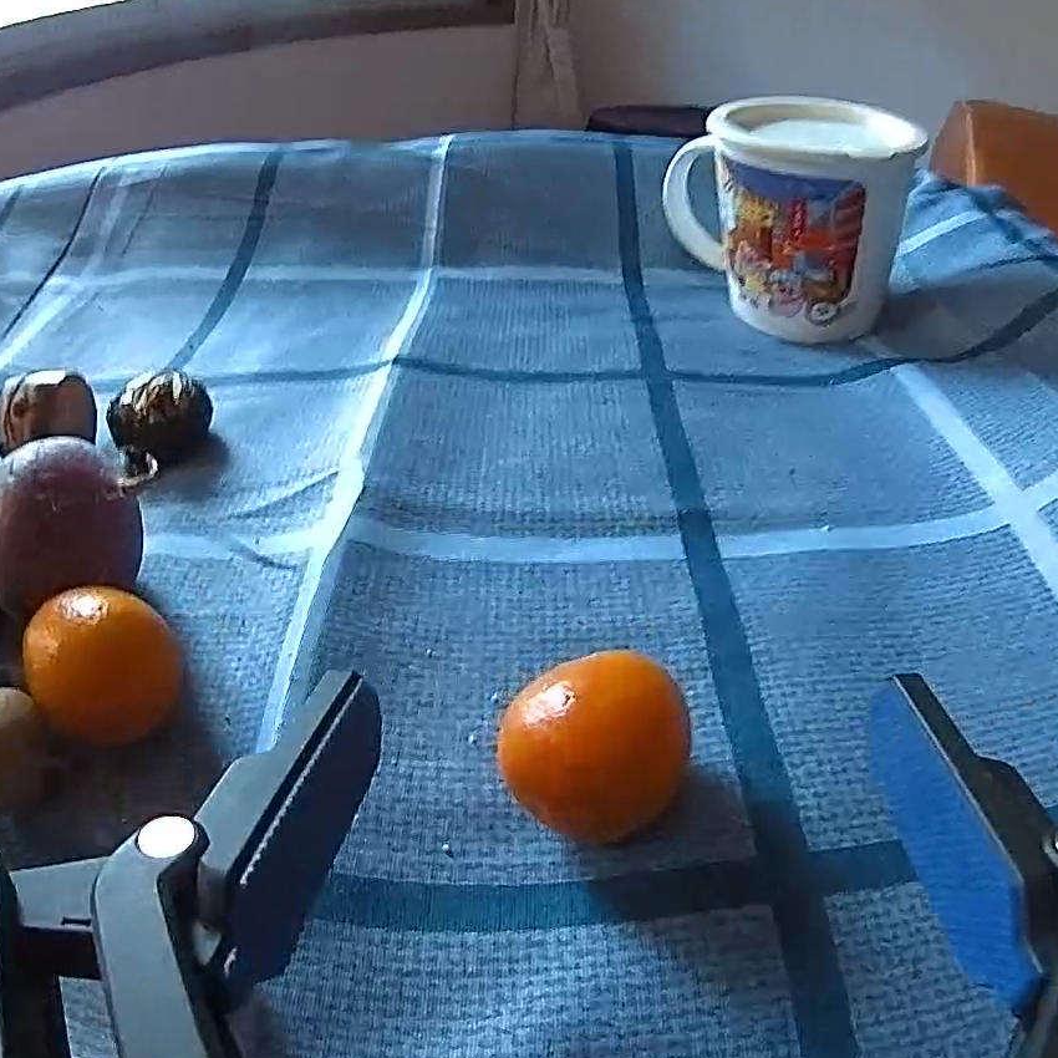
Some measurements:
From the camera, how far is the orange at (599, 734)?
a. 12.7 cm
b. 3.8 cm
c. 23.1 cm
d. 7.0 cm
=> a.
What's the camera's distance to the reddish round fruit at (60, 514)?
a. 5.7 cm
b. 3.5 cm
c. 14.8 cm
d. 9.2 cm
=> c.
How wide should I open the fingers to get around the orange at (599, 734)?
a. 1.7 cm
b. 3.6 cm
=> b.
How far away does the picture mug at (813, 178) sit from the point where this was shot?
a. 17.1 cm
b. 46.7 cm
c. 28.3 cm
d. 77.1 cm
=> c.
